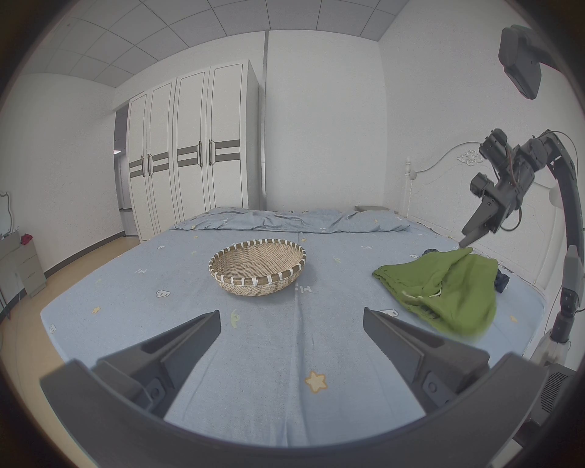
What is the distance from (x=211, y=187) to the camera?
1.362 metres

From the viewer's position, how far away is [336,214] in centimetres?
107.1

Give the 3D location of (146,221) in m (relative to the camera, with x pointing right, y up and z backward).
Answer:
(-1.731, 0.152, -1.459)

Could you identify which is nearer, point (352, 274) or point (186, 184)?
point (352, 274)

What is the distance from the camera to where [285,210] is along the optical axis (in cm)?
195.9

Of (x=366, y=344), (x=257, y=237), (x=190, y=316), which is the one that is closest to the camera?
(x=366, y=344)

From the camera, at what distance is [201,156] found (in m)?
1.261

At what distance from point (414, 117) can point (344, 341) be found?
6.061 ft

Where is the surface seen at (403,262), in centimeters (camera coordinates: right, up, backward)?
(44.5, -11.2, -54.9)

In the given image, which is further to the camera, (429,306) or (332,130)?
(332,130)

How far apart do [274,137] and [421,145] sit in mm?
1537

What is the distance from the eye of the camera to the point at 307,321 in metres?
0.315

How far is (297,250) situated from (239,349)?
32.4 cm

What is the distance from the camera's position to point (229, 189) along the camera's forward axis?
1.375 metres

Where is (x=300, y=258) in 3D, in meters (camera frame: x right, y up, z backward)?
(0.024, -0.071, -0.466)

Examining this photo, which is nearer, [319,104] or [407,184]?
[407,184]

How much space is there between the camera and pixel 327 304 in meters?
0.365

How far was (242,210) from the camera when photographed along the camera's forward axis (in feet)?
4.015

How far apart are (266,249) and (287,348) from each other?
36.7cm

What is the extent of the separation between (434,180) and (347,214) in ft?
2.609

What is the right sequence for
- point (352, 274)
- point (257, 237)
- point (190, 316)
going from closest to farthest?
point (190, 316)
point (352, 274)
point (257, 237)

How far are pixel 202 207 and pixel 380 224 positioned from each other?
1.540m

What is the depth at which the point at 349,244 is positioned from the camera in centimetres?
73.9
